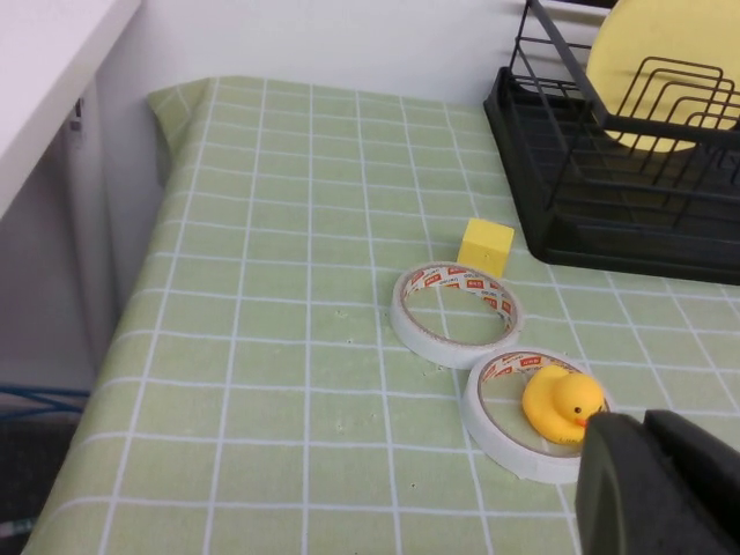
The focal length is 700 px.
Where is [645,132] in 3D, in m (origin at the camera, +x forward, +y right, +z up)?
(0.498, 0.197, 0.113)

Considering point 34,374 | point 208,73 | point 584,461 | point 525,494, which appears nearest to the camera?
point 584,461

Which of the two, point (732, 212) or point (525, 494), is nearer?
point (525, 494)

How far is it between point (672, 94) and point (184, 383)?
0.572 meters

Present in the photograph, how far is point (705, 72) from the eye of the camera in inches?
27.77

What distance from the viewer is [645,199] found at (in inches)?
25.51

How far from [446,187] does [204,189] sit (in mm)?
215

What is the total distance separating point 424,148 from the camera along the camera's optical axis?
688 millimetres

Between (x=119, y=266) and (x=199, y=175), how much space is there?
0.377 metres

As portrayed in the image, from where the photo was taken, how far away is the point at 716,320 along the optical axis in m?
0.541

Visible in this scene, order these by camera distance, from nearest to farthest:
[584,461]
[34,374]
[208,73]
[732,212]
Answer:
[584,461] < [732,212] < [208,73] < [34,374]

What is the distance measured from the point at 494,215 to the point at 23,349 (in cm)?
76.6

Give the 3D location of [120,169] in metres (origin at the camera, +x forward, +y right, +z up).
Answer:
(0.825, -0.287, 0.144)

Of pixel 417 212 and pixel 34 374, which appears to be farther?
pixel 34 374

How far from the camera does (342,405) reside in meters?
0.424

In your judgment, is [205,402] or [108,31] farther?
[108,31]

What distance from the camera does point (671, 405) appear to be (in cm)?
46.5

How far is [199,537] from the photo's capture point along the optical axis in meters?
0.347

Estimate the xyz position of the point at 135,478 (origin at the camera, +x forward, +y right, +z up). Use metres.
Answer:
(0.368, -0.120, -0.097)

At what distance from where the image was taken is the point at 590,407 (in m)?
0.406

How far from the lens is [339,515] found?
36.7 centimetres

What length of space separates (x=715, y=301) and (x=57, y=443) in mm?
1071

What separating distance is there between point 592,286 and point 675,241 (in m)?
0.080
